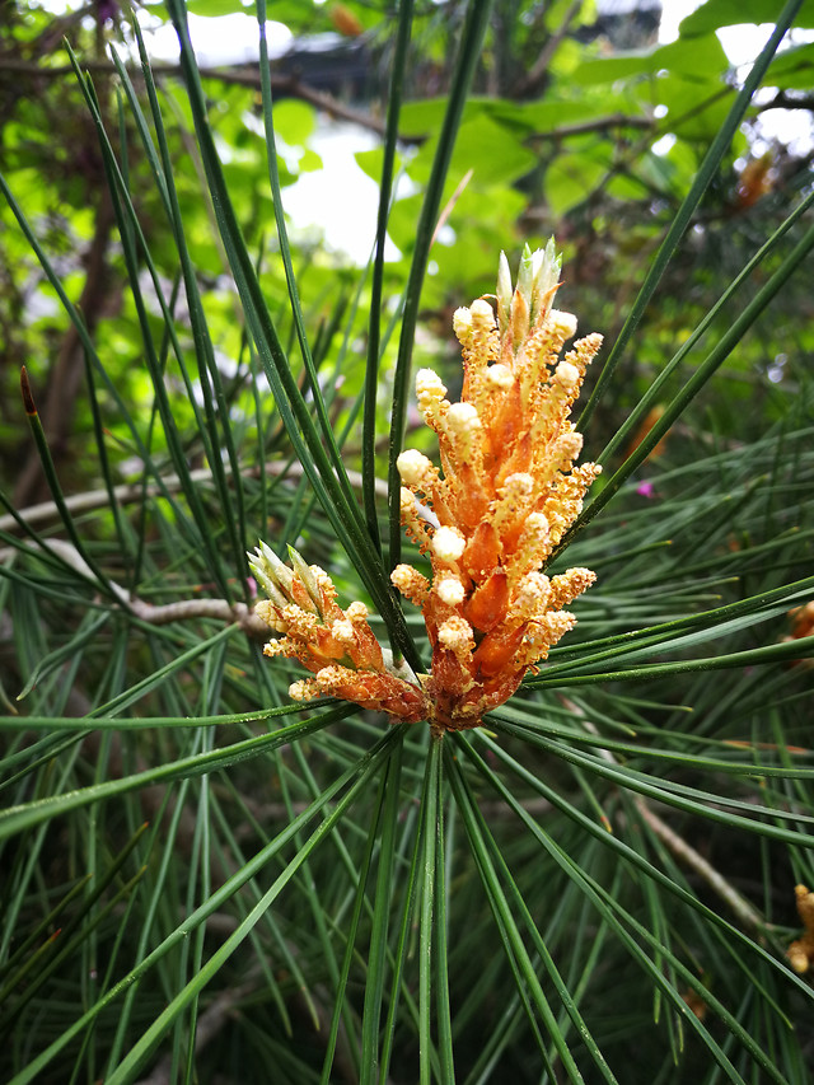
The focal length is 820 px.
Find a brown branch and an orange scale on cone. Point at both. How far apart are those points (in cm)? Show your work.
Brown branch: pixel (682, 845), depth ≈ 18.0 cm
Orange scale on cone: pixel (489, 602), depth ≈ 10.7 cm
Offset in the image plane ≈ 7.7 cm
Depth offset = 18.0 - 10.7 = 7.3 cm
Distance = √(offset in the image plane² + depth offset²) = √(7.7² + 7.3²) = 10.6 cm
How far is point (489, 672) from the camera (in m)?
0.110
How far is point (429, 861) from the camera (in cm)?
10.6
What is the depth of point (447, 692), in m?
0.109
